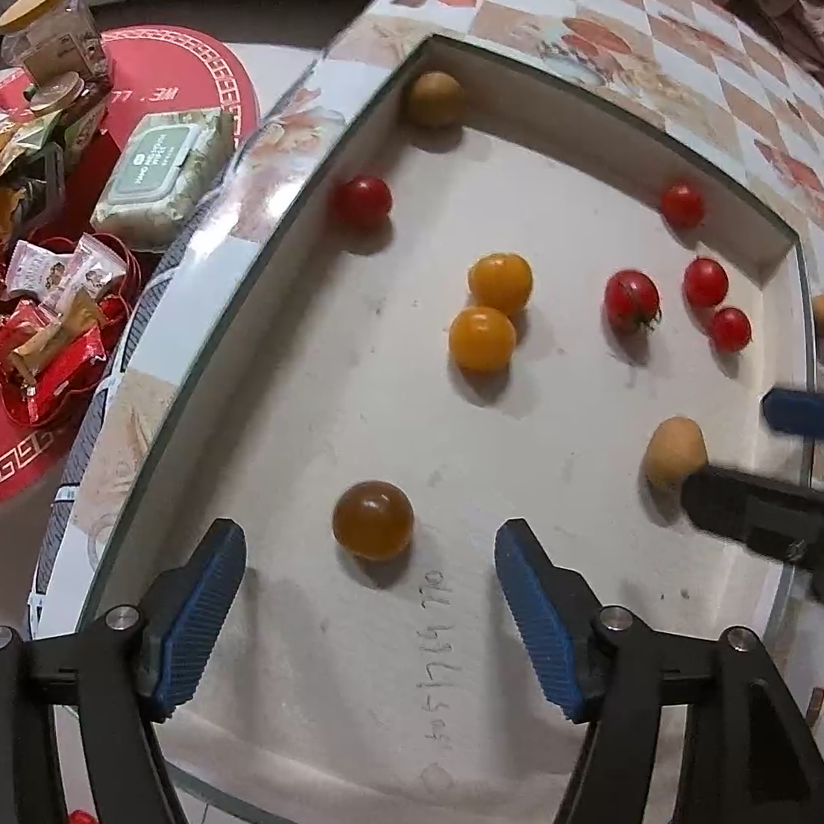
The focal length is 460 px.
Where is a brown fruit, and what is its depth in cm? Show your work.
Pixel: (371, 520)
Opposite edges: (331, 522), (414, 522)
Apparent span = 414 - 331 = 83 px
True span ≈ 2.3 cm
Distance = focal length · true span / apparent span = 460 · 2.3 / 83 = 12.7 cm
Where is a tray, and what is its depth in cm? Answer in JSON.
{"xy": [589, 113], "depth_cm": 15.9}
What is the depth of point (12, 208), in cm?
31.3
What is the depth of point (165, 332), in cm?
15.8
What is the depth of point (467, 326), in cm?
13.4
